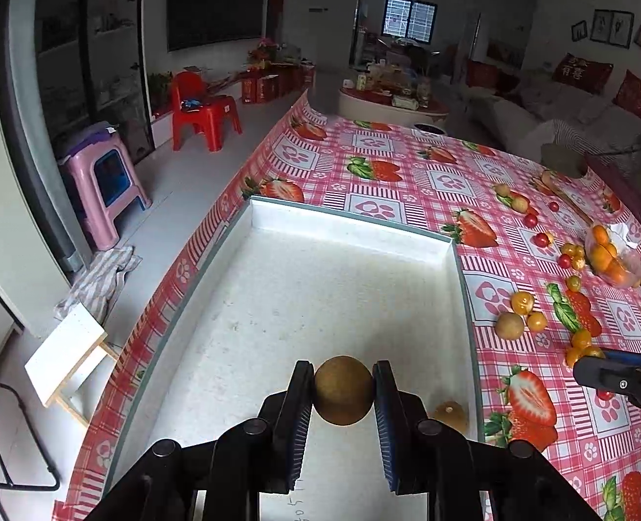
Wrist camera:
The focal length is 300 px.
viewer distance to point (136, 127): 1.52 m.
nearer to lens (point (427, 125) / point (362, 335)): Point (362, 335).
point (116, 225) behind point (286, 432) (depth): 1.15 m.
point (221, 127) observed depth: 1.80 m.
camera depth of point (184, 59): 1.93 m.
